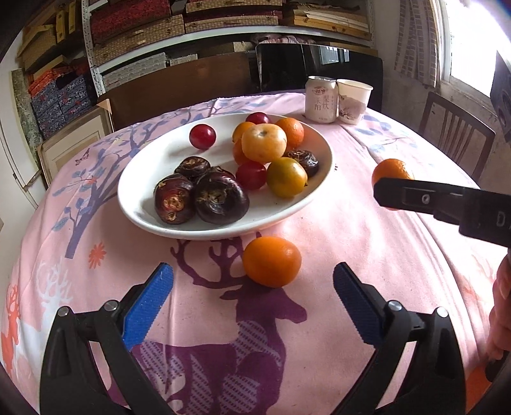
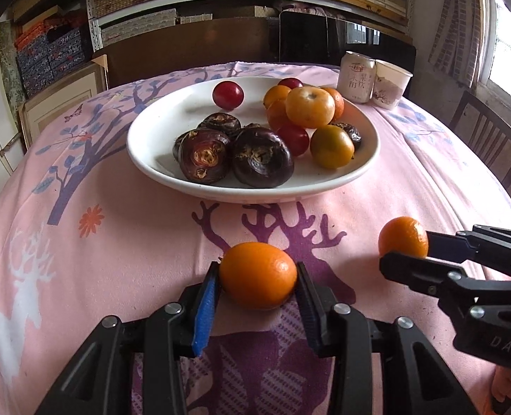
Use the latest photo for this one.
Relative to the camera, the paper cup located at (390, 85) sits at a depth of 28.1 centimetres.
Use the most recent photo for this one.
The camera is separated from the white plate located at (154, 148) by 19.1 centimetres.
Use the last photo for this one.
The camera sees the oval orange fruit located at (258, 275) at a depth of 9.7 centimetres.
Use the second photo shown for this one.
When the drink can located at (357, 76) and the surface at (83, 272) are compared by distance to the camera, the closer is the surface at (83, 272).
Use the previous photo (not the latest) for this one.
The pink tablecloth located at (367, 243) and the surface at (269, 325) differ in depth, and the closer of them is the surface at (269, 325).
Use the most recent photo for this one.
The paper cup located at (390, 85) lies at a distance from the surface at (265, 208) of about 33.6 centimetres.
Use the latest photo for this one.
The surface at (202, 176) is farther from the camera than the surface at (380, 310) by 3.7 centimetres.
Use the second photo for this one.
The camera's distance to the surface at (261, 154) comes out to 14.7 centimetres.
